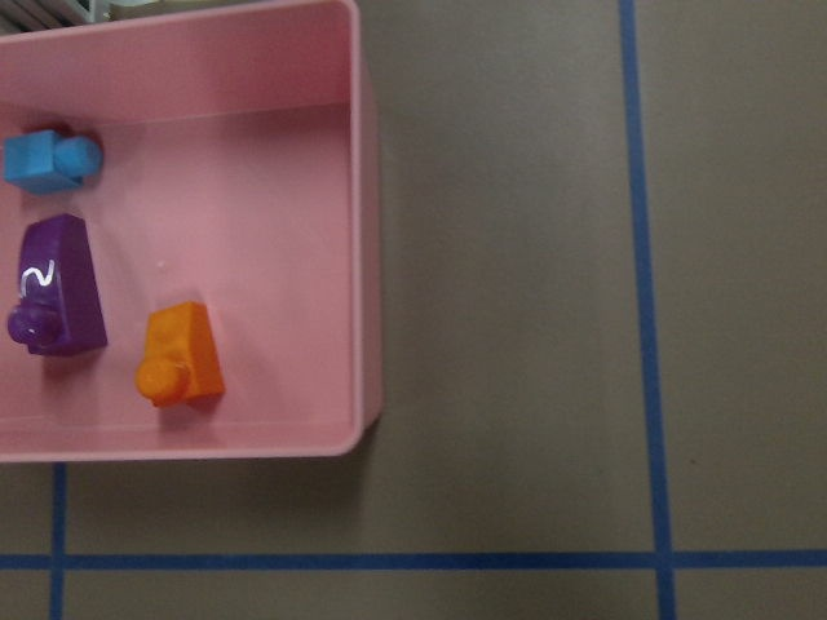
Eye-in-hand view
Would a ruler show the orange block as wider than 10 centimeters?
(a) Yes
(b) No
b
